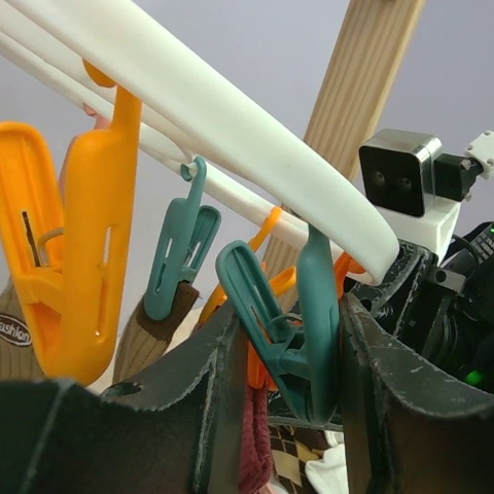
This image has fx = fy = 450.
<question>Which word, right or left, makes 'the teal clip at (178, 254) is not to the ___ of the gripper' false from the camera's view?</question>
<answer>Left.</answer>
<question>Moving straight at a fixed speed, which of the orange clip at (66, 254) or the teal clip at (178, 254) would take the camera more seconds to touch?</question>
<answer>The teal clip.</answer>
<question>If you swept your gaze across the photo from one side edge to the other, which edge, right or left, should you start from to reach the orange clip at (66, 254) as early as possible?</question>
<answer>Left.</answer>
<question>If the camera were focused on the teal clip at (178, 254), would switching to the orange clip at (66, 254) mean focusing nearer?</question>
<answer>Yes.</answer>
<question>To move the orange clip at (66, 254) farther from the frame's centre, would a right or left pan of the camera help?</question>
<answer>Right.</answer>
